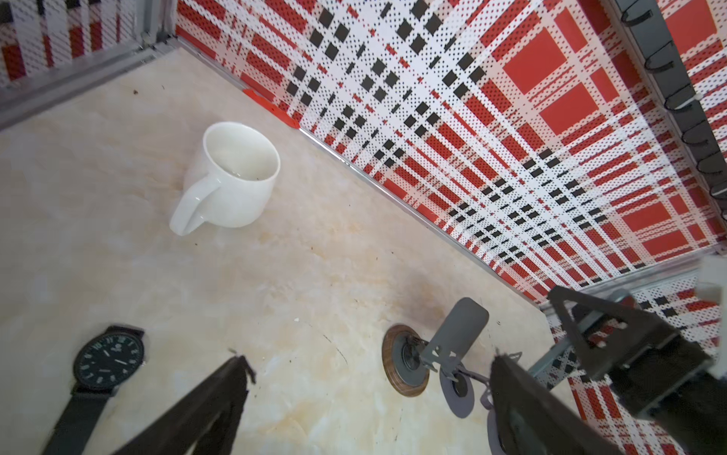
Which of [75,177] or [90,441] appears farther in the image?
[75,177]

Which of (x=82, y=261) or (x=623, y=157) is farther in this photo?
(x=623, y=157)

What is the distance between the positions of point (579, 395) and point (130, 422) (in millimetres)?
989

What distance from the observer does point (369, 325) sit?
0.385 metres

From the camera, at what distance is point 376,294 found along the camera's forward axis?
42.4cm

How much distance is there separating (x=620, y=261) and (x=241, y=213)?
3.111 ft

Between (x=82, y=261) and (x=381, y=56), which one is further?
(x=381, y=56)

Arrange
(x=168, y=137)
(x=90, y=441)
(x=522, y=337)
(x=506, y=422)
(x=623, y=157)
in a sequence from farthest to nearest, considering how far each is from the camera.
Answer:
(x=522, y=337)
(x=623, y=157)
(x=168, y=137)
(x=90, y=441)
(x=506, y=422)

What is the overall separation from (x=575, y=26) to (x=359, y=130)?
380mm

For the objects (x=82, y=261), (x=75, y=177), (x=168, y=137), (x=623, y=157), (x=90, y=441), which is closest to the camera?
(x=90, y=441)

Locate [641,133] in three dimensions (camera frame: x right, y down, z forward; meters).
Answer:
(0.521, -0.164, 0.470)

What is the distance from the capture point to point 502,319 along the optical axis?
63.7 centimetres

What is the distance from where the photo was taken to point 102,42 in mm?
378

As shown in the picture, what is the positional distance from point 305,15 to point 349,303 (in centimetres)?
43.6

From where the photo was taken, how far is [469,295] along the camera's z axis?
1.960ft

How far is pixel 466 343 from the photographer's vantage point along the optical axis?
35.1 centimetres

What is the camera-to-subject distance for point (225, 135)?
0.293 m

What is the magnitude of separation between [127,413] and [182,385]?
3.6 centimetres

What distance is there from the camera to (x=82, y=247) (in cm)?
23.5

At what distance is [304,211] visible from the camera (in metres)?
0.413

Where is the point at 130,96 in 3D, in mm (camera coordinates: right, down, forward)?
(-296, -155, 327)

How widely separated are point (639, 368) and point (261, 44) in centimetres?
61.9

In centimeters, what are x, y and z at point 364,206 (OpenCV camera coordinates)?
(0.3, -4.0, 51.5)
